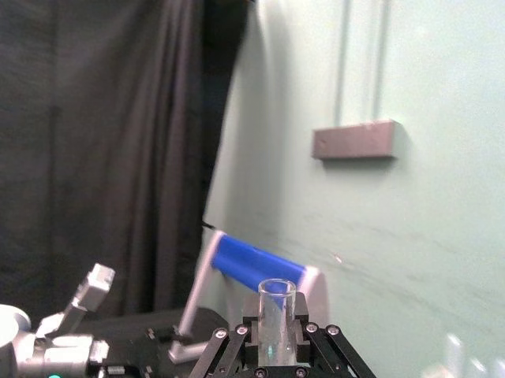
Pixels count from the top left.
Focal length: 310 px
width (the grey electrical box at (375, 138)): 86 mm
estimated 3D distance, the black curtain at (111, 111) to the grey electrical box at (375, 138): 957 mm
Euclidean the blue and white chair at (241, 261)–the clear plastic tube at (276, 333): 468 mm
